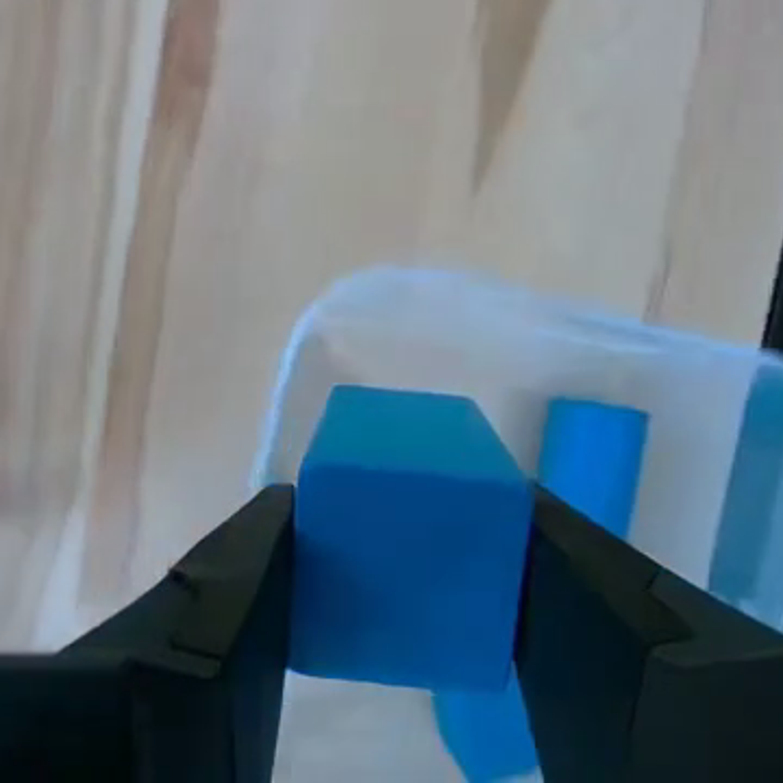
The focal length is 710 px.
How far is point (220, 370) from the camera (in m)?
0.224
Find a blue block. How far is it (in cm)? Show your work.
Location: (416, 501)
Edges: (297, 528), (525, 549)
Size in pixels = sqrt((525 - 297)^2 + (549 - 528)^2) = 229 px
Actual size ≈ 2.8 cm
Distance = focal length * actual size / size in pixels = 710 * 2.8 / 229 = 8.7 cm
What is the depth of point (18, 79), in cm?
20.3
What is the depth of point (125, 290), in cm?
21.5
